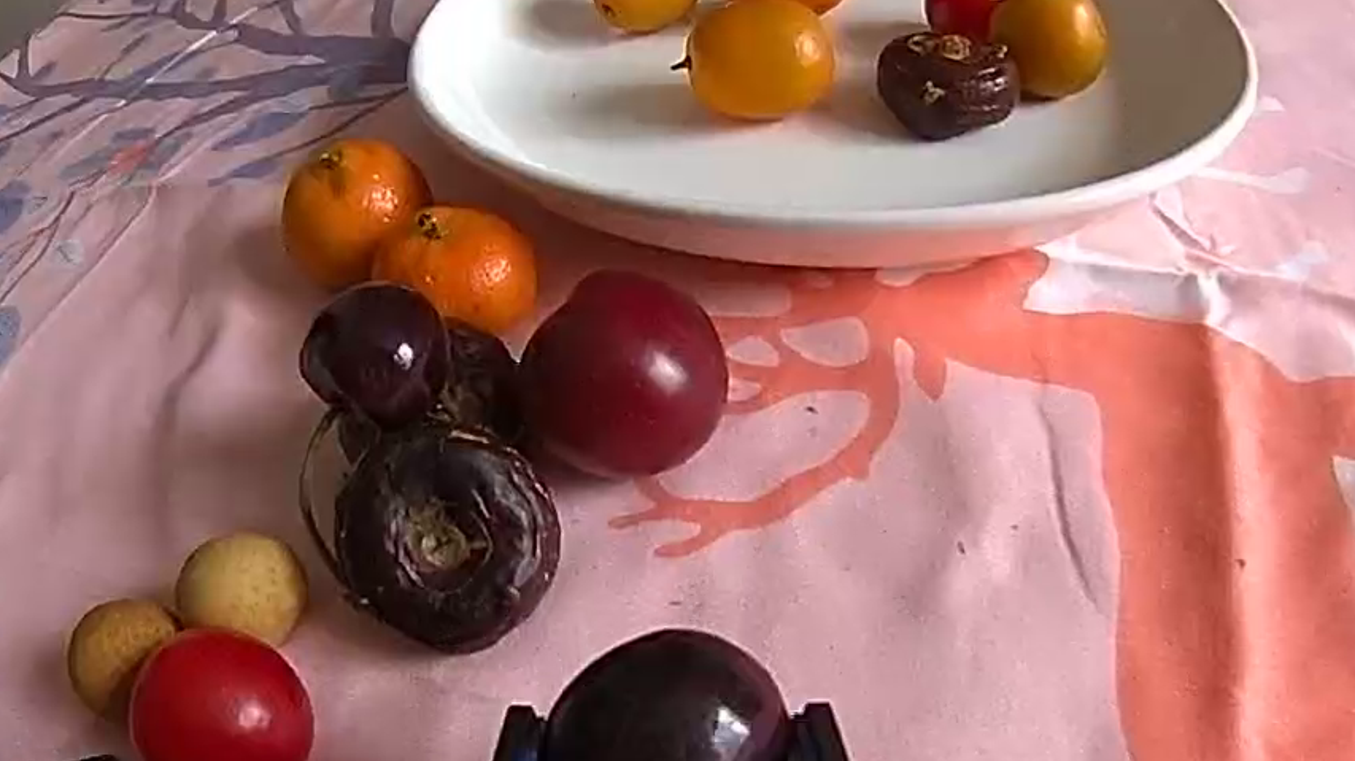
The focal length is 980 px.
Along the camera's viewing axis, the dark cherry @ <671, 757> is 4.2 inches out.
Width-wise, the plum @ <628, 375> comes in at 1.5 inches.
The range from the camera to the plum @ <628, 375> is 6.8 inches.
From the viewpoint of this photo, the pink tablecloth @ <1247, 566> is 6.4 inches away.
